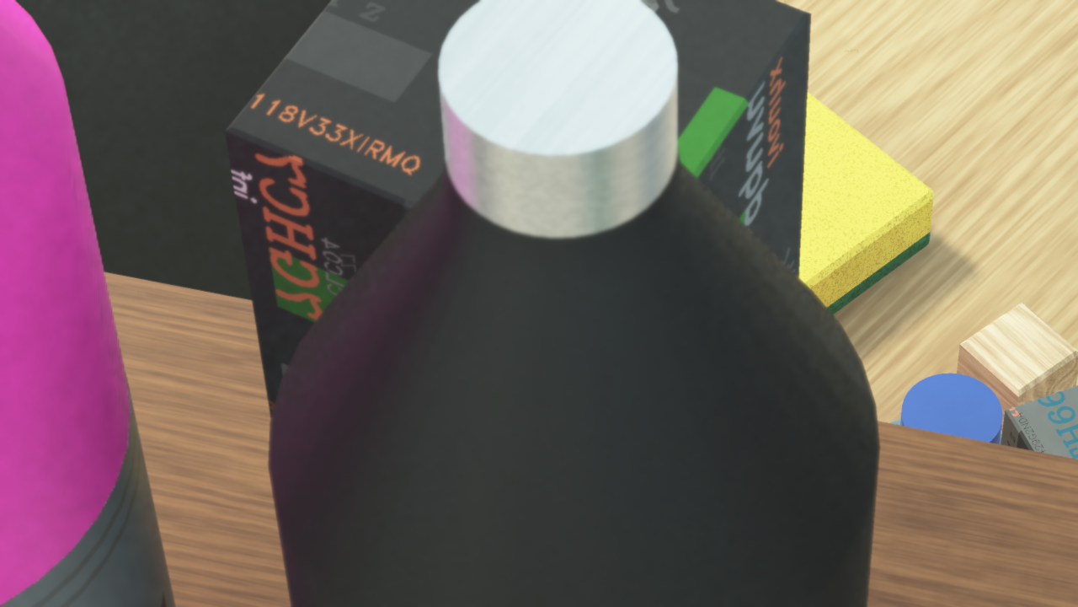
Question: Is the distance from the camera to the cube at (1019, 358) smaller than the distance from the camera to pixel (782, 115)? True or false?
Answer: False

Question: Pixel (230, 367) — depth in cm?
Answer: 78.6 cm

Question: How much extra depth does pixel (819, 195) have over pixel (161, 432) in cm?
Answer: 42.4 cm

Question: Between pixel (824, 225) and pixel (317, 306), what's closest to the camera?
Answer: Pixel (317, 306)

Question: Distance between pixel (782, 115) and the cube at (1019, 358) please
Answer in cm.
Answer: 57.9 cm

Question: Looking at this photo, what's the depth of pixel (871, 212) in cm?
Answer: 119.3 cm

